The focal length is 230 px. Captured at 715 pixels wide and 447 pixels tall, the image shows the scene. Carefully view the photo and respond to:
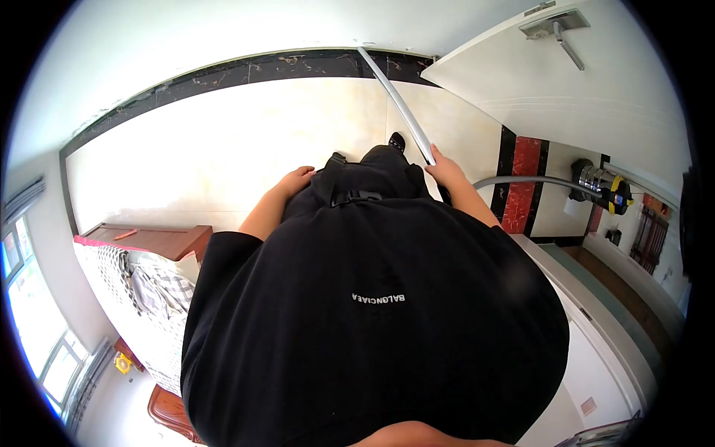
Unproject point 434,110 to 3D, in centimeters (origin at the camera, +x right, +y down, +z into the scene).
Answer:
(47.2, -62.9, 108.7)

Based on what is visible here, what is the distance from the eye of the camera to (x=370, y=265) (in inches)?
8.74

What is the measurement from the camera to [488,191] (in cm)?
132.4

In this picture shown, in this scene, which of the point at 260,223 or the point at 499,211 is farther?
the point at 499,211

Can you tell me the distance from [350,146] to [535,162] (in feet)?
4.42

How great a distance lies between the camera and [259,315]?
0.19 meters

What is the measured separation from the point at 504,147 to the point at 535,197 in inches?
21.35

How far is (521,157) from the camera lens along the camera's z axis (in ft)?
3.94

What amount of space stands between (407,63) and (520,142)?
940 mm

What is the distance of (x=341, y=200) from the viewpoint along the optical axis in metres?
0.38

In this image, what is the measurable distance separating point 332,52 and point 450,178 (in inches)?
40.18

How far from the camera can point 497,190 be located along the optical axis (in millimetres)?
1318

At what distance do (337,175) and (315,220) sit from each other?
0.16 metres

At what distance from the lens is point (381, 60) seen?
39.49 inches

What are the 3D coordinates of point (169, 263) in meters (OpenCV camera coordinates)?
(-0.989, 0.217, 0.950)

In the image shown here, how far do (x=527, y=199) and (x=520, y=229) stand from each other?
0.26 metres

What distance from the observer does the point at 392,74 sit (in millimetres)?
1044

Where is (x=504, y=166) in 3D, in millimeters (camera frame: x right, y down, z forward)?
(1043, -386, 1246)

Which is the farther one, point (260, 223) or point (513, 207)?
point (513, 207)

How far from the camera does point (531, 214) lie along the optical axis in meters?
1.38
